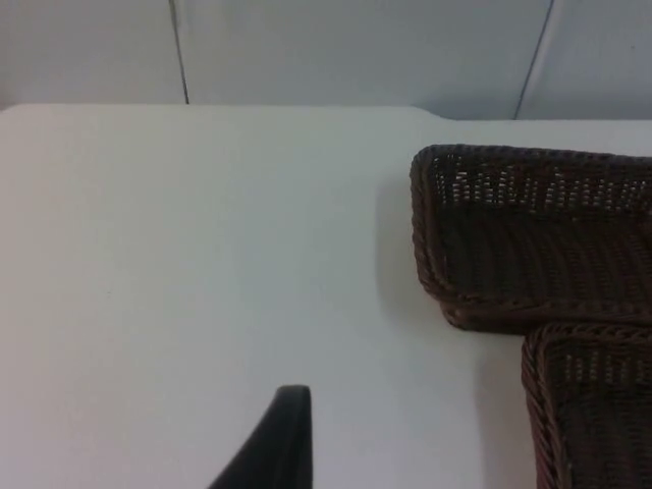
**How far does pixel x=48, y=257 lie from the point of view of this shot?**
0.571m

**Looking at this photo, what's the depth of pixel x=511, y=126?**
0.735m

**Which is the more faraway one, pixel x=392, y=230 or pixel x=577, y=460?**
pixel x=392, y=230

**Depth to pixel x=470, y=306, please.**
0.476m

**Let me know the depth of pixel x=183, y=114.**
0.720m

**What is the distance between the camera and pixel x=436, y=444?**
0.472m

